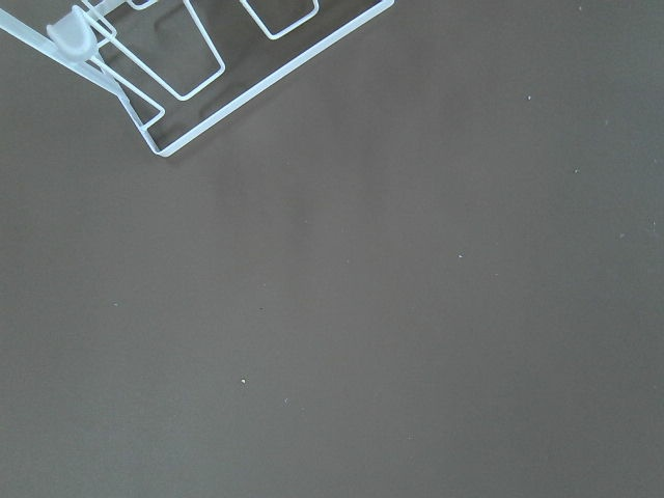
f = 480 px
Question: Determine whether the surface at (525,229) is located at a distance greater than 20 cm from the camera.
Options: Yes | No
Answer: Yes

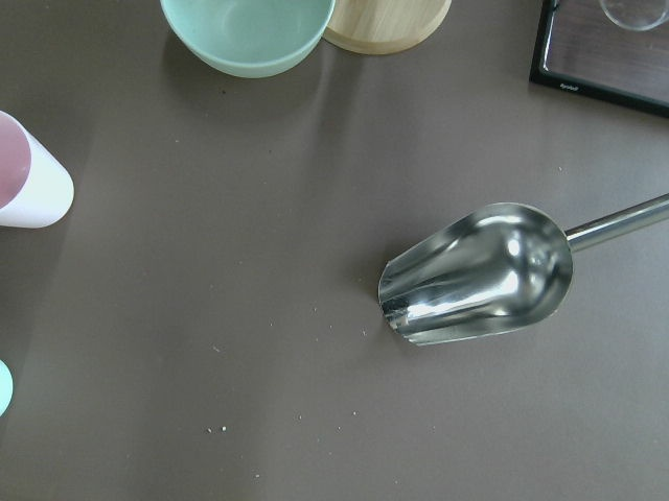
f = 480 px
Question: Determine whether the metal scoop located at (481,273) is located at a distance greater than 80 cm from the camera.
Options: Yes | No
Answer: No

